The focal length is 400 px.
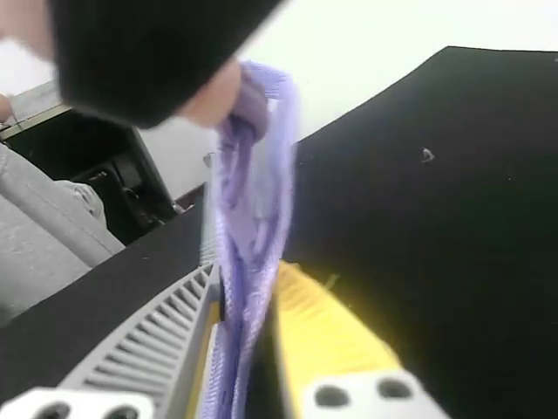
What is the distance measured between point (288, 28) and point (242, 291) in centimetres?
83.4

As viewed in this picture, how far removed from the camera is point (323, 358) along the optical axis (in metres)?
0.082

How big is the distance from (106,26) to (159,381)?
67 mm

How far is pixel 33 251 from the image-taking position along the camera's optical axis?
509 mm

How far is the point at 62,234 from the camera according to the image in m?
0.547

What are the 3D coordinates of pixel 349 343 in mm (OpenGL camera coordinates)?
(18, -30, -87)

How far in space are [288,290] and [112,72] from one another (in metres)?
0.070

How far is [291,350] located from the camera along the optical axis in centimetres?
8.6

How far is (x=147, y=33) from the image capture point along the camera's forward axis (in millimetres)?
59

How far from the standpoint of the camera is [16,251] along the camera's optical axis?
0.494 metres

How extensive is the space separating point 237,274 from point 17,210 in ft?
1.640

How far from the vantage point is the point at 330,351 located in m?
0.084

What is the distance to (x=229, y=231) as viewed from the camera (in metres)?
0.117

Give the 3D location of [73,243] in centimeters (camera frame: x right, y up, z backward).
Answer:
(-27.3, -5.5, -55.7)

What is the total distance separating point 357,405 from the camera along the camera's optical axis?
72mm

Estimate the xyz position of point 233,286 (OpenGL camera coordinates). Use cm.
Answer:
(-1.0, -2.4, -11.3)
